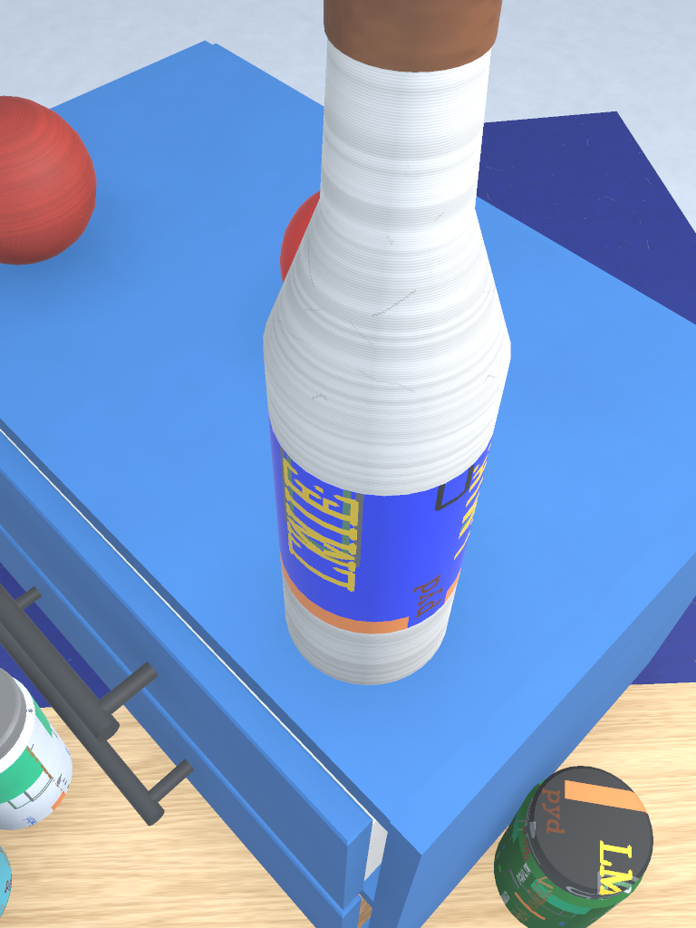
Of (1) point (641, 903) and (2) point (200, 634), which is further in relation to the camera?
(1) point (641, 903)

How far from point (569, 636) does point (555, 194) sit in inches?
27.69

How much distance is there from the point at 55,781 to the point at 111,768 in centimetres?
6.2

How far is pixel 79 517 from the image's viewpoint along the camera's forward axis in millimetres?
363

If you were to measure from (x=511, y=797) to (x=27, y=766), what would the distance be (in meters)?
0.259

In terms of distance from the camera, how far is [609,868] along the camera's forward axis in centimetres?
42.1

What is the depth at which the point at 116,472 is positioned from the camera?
0.358 meters

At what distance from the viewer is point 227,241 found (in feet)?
1.464

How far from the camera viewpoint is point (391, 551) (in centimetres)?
23.4

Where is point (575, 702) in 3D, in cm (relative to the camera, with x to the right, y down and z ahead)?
(9.0, 9.5, 34.9)

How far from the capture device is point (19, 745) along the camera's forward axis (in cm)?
46.3

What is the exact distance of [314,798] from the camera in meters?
0.297

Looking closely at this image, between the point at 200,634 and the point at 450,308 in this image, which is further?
the point at 200,634

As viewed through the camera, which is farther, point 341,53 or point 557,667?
point 557,667

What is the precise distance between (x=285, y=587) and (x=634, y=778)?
367 millimetres

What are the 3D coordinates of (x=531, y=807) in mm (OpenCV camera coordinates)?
(92, 171, 439)

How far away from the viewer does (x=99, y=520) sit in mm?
344
